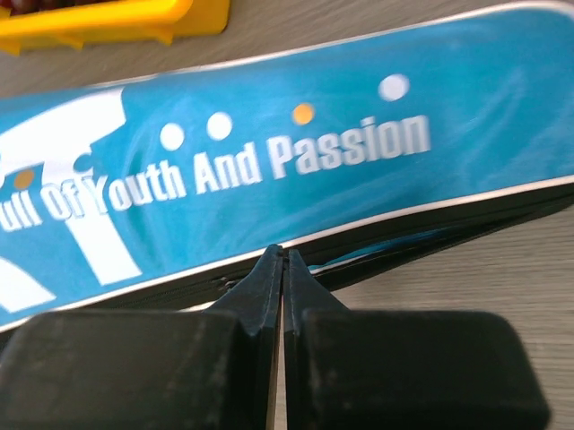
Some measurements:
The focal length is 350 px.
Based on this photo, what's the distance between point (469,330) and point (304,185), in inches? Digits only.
5.3

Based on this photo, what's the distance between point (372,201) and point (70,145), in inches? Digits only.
6.0

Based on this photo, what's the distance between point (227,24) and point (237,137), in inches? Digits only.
6.3

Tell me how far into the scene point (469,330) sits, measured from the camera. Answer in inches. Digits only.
1.3

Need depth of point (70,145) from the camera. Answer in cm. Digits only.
17.4

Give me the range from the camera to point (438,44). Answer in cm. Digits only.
15.1

